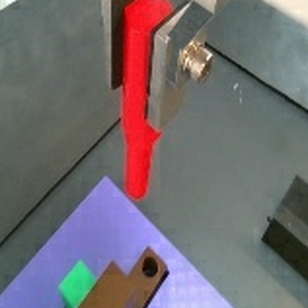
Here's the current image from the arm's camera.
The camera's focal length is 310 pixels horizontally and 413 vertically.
- How far is the spot at pixel (30,205) from me, looking through this camera in cm?
- approx. 44.4 cm
- What's nearer the camera in this picture, the spot at pixel (246,20) or the spot at pixel (279,184)?
- the spot at pixel (279,184)
- Estimate the camera's range to the spot at pixel (281,119). Measure in cm.
- approx. 58.0 cm
- How much deeper does the spot at pixel (14,201) sit in the image than the spot at pixel (114,73) in cm?
- approx. 29.0 cm
- Please tell me the depth of the spot at pixel (236,190) as seen from the camera. Measure in cm.
- approx. 49.9 cm
